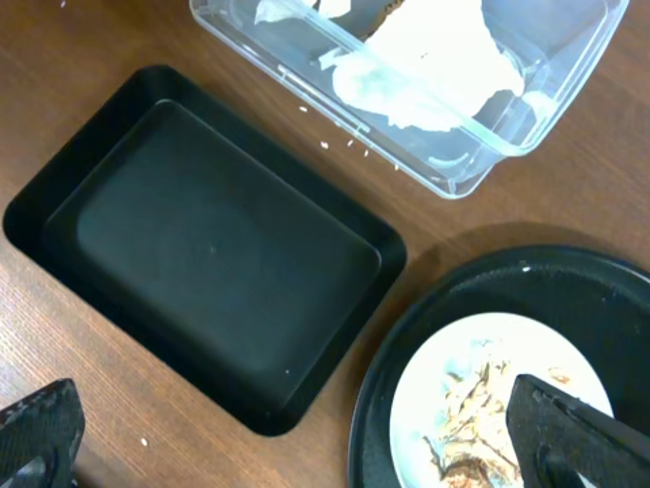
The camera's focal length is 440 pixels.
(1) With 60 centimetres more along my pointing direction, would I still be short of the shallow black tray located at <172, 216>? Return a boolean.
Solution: false
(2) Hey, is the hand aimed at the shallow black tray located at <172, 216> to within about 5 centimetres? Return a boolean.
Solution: false
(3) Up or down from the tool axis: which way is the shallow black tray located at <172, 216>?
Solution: down
